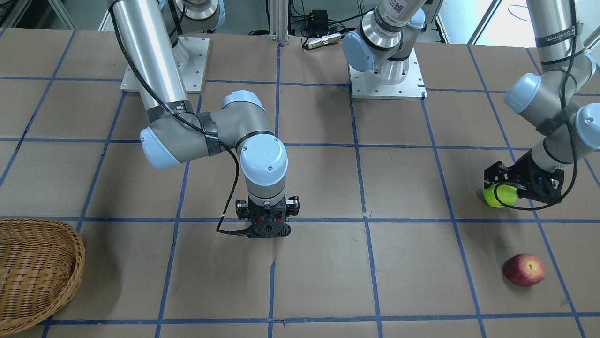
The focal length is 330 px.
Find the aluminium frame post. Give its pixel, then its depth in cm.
(279, 10), 108.9 cm
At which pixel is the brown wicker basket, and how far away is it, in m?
(42, 260), 0.758 m
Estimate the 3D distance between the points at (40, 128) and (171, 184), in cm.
44.4
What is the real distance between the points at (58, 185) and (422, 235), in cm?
97.3
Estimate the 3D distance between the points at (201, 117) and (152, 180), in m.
0.418
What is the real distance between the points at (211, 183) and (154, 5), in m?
0.469
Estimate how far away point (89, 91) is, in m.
1.040
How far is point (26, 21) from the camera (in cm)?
233.8
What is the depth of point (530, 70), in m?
1.182
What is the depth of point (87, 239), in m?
0.799
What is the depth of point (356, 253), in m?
0.818
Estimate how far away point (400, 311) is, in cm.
75.6
